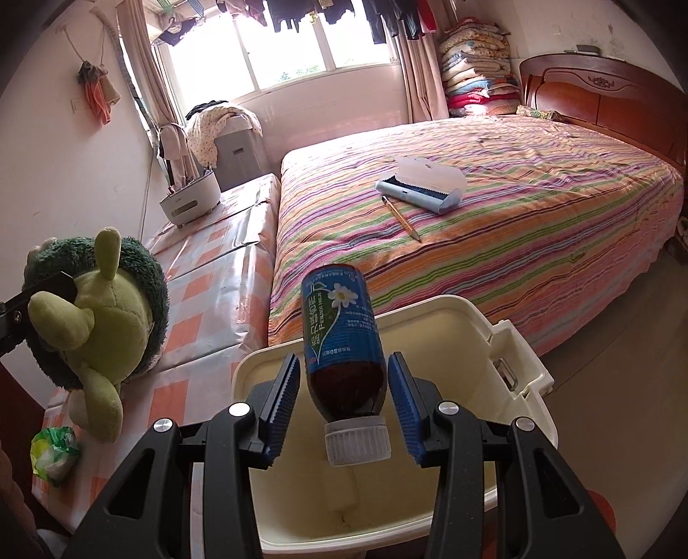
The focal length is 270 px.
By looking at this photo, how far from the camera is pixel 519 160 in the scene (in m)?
0.47

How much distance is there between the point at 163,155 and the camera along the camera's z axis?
1.19 m

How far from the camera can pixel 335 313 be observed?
0.419ft

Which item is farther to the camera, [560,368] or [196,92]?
[196,92]

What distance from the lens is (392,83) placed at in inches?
81.28

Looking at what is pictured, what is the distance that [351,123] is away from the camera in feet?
7.52

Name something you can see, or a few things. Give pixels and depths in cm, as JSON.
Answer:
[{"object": "brown medicine bottle", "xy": [340, 331], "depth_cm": 12.2}, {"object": "open cream bin", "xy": [434, 301], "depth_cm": 21.7}]

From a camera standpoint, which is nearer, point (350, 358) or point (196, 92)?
point (350, 358)

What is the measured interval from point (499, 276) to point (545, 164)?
405 mm

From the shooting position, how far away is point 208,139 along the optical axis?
1594mm

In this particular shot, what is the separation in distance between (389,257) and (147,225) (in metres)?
1.37

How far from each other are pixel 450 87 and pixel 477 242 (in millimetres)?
2647

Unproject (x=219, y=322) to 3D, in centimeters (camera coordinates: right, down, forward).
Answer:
(-14.8, 3.6, 28.8)

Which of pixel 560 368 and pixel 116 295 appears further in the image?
pixel 560 368

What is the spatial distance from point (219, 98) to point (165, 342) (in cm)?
270.1

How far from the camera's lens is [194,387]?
0.22 meters

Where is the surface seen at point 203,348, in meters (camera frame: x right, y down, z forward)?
(-0.155, 0.062, 0.260)

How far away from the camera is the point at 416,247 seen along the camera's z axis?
29.8 cm
